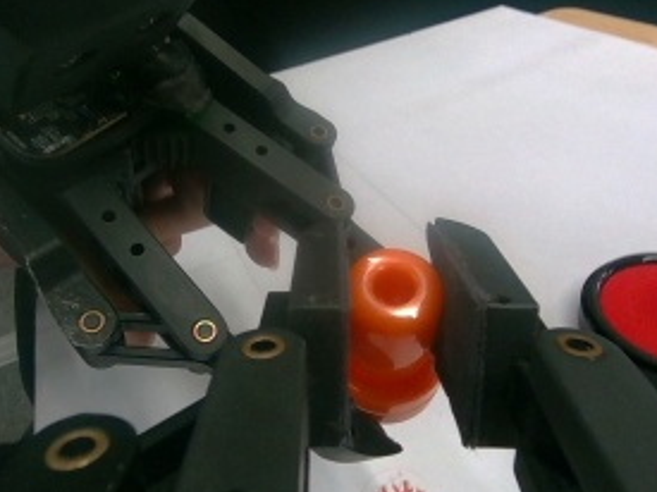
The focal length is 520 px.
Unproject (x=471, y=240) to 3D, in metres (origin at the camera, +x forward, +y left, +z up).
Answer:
(0.089, -0.025, 0.001)

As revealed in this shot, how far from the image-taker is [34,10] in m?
0.087

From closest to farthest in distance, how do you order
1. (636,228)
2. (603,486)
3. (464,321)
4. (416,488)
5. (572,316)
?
(603,486), (464,321), (416,488), (572,316), (636,228)

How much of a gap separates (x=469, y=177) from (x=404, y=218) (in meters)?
0.054

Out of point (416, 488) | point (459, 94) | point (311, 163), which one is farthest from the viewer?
point (459, 94)

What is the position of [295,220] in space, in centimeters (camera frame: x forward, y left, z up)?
(13.8, 0.9, 0.7)

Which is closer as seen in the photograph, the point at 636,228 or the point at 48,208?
the point at 48,208

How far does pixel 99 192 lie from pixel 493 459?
15.0cm

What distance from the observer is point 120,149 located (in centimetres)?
12.6

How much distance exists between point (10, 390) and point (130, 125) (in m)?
1.270

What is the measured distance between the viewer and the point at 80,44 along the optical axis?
0.303 ft

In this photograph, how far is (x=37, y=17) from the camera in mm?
87

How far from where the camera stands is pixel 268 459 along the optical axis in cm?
5.0

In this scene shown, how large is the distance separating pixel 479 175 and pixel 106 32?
25.5 cm

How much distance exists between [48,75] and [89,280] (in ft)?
0.135

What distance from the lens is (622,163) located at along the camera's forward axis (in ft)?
0.983

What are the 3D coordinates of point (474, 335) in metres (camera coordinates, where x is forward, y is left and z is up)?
(0.072, -0.020, -0.013)

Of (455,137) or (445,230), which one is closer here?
(445,230)

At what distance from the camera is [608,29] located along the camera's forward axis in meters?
0.510

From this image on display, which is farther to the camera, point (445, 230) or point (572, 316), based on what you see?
point (572, 316)

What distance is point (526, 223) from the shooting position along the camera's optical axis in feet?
0.888

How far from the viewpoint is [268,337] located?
68 millimetres

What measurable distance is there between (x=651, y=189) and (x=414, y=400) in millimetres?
251
